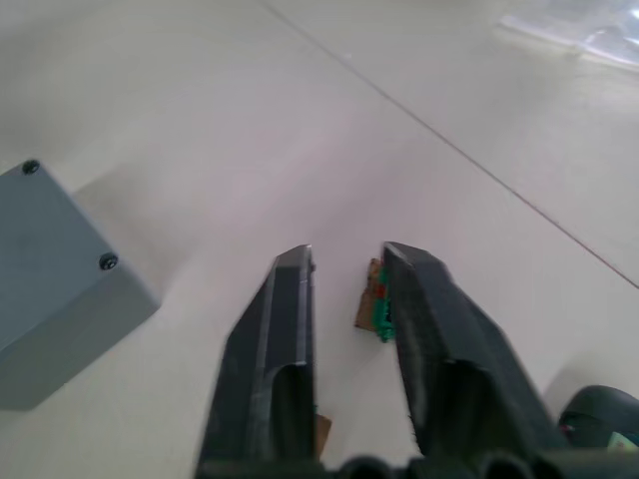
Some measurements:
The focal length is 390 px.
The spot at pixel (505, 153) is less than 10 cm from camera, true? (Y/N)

N

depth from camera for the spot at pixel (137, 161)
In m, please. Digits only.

0.24

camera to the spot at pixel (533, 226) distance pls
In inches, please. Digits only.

9

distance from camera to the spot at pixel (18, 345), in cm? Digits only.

14

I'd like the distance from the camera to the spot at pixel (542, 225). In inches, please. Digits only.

9

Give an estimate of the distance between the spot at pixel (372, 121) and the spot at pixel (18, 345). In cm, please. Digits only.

23

